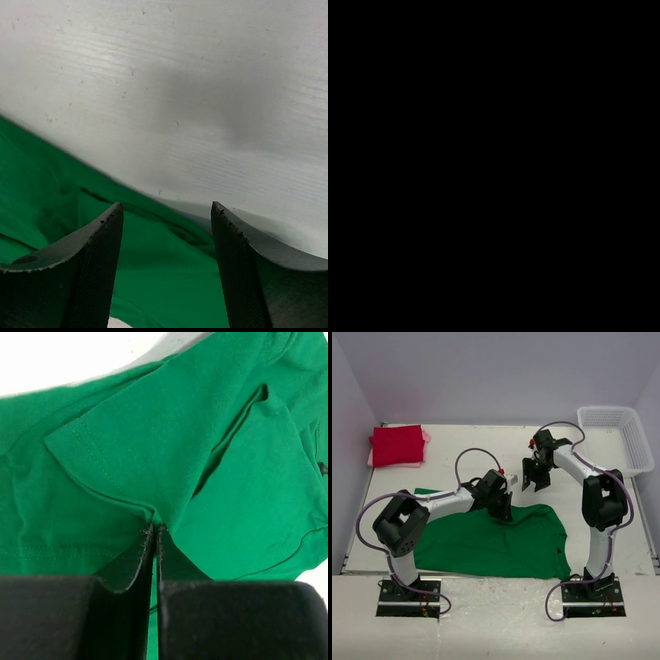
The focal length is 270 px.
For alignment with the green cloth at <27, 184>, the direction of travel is left.
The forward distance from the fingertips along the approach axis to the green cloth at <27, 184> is 75 mm.
